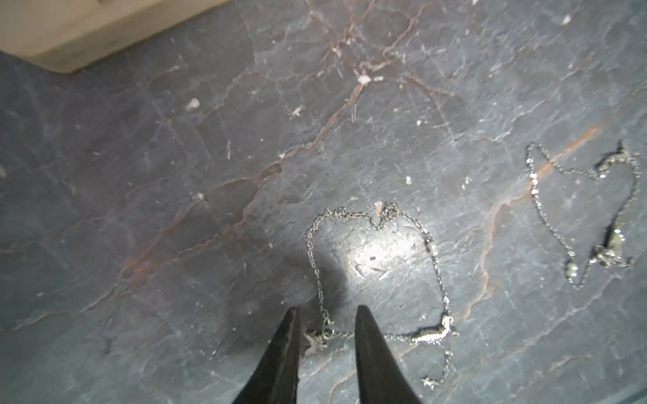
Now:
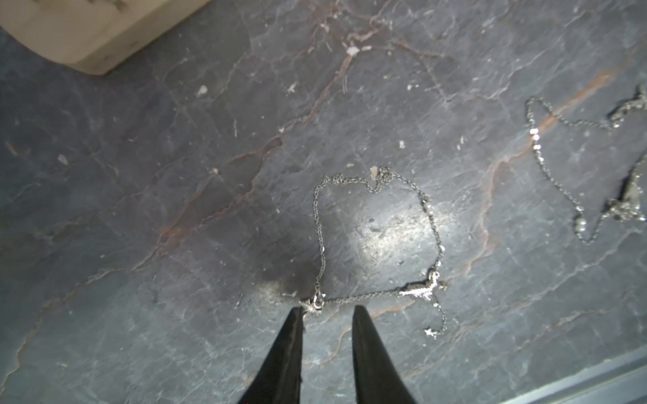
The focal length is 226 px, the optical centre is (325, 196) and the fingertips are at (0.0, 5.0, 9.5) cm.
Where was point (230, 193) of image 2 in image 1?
[216, 223]
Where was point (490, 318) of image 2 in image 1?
[487, 365]
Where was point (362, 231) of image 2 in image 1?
[362, 270]
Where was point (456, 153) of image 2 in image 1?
[461, 192]
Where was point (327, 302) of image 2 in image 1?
[319, 349]
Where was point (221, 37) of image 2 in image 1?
[221, 48]
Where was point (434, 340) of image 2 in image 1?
[431, 390]
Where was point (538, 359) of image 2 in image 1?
out of view
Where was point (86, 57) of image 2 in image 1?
[47, 51]
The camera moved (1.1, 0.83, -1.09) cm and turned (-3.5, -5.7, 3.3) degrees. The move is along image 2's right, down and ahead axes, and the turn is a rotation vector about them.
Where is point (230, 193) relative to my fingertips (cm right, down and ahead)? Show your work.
Match in image 1: (216, 223)
Lens distortion: small, but non-square pixels can throw off triangulation
Depth by eye ≈ 11.0 cm
Right of the camera = (x − centre x) × depth ÷ focal length = (230 − 325) × 11.0 ÷ 226 = -4.6 cm
Down from the camera = (y − centre y) × depth ÷ focal length = (193 − 196) × 11.0 ÷ 226 = -0.1 cm
Offset = (right, down, depth) − fingertips = (-4.6, -0.1, 11.0) − (0.0, 5.0, 9.5) = (-4.6, -5.1, 1.5) cm
Between the fingers? no
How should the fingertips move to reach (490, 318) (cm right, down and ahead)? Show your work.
Match in image 1: (487, 365)
Lens distortion: small
Corrected for the turn = (487, 365) rotated by (3.5, 5.7, -3.3) degrees = (525, 347)
Parallax in x = 525 − 490 = 35 px
Pixels from centre = 525 − 325 = 200 px
Depth = (focal length × move right − pixels from centre × move ahead) ÷ parallax = (226 × 1.1 − 200 × (-1.09)) ÷ 35 = (248.6 − (-218)) ÷ 35 = 466.6 ÷ 35 = 13.3 cm
Right of the camera ≈ 9.7 cm
Down from the camera ≈ 6.8 cm
Offset = (right, down, depth) − fingertips = (9.7, 6.8, 13.3) − (0.0, 5.0, 9.5) = (9.7, 1.8, 3.8) cm
Between the fingers? no
